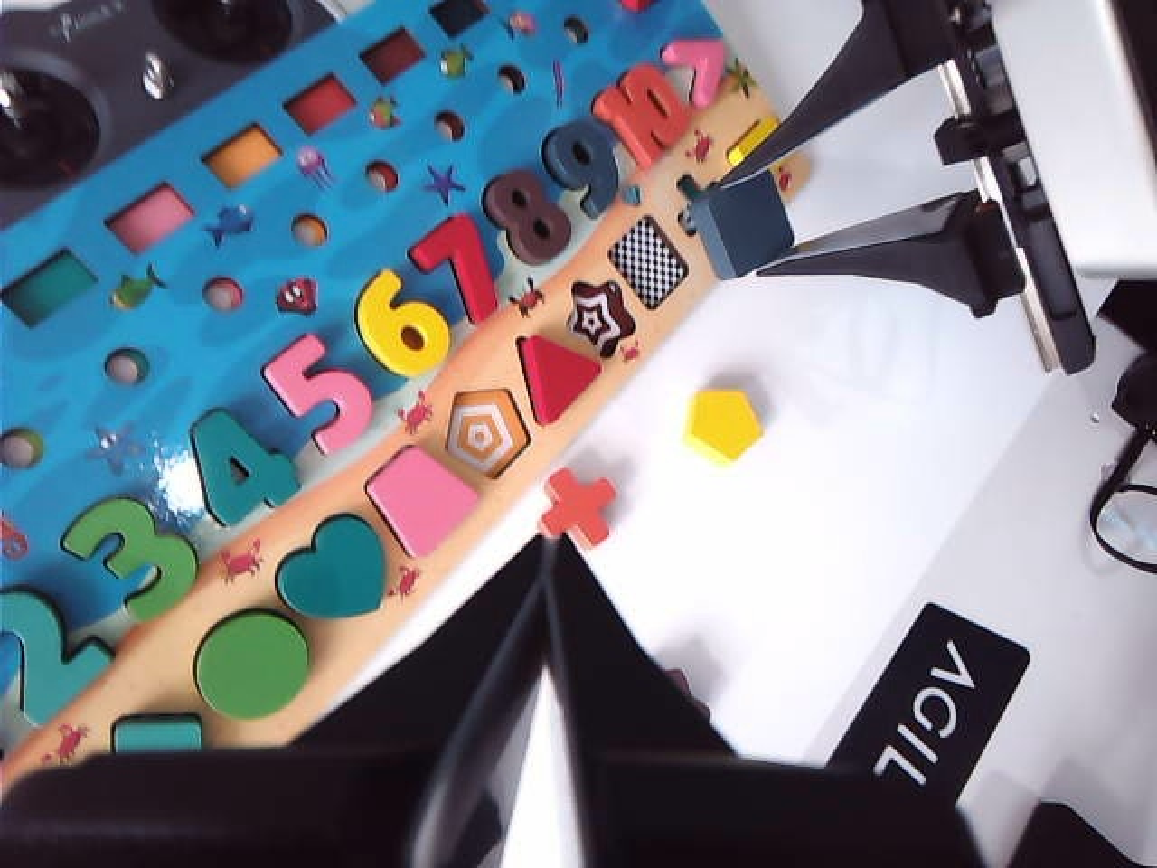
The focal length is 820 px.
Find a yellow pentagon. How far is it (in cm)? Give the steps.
Position in the image: (725, 429)
Opposite edges: (687, 427), (760, 427)
Apparent size = 760 − 687 = 73 px
Physical size ≈ 3.3 cm
Depth = focal length × physical size ÷ apparent size = 820 × 3.3 ÷ 73 = 37.1 cm
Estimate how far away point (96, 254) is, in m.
0.264
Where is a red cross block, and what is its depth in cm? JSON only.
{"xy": [575, 514], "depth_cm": 32.6}
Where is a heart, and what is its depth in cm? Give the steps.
Position in the image: (335, 577)
Opposite edges: (279, 566), (385, 566)
Apparent size = 385 − 279 = 106 px
Physical size ≈ 3.5 cm
Depth = focal length × physical size ÷ apparent size = 820 × 3.5 ÷ 106 = 27.1 cm
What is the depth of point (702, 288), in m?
0.386
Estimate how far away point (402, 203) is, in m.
0.316
